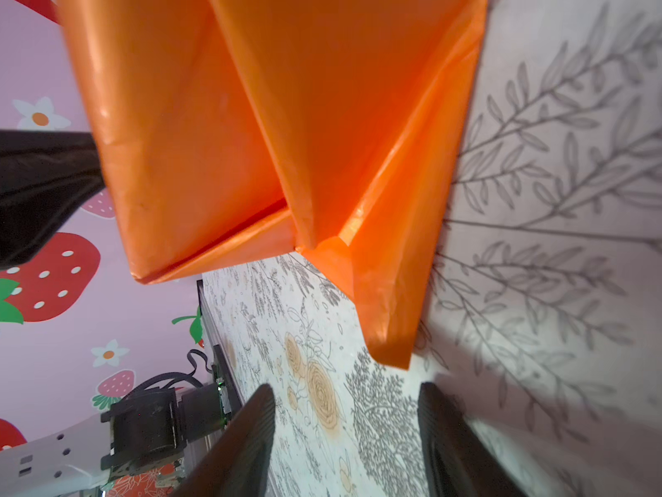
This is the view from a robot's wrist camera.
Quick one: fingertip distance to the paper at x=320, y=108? The paper at x=320, y=108 is 8.6 centimeters away.
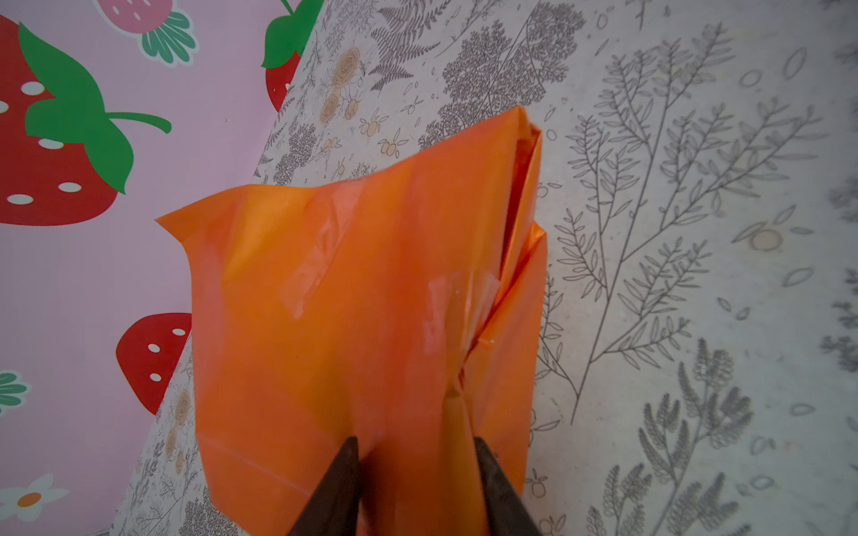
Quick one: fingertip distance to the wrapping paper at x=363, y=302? The wrapping paper at x=363, y=302 is 4.8 centimeters away.
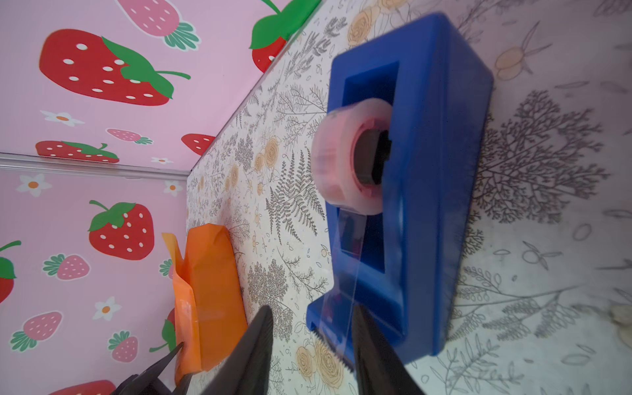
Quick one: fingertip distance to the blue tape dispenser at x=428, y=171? The blue tape dispenser at x=428, y=171 is 7.7 centimeters away.
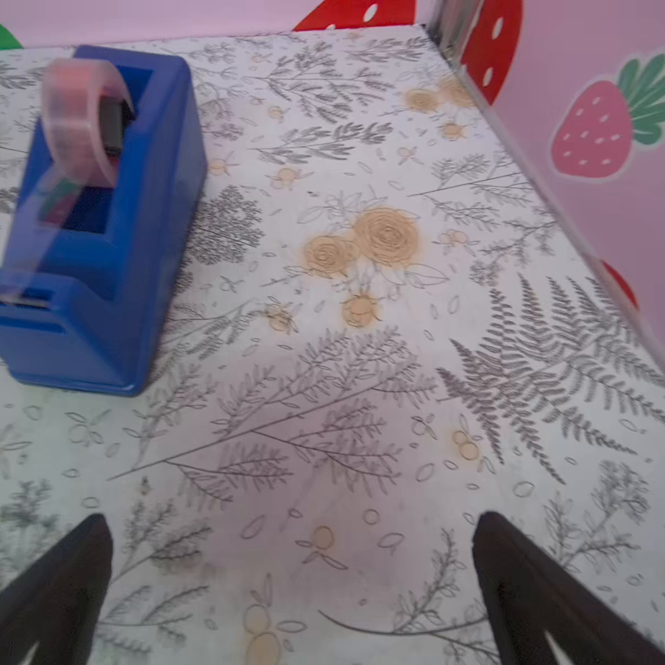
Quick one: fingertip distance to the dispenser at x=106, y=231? The dispenser at x=106, y=231 is 13.4 centimeters away.
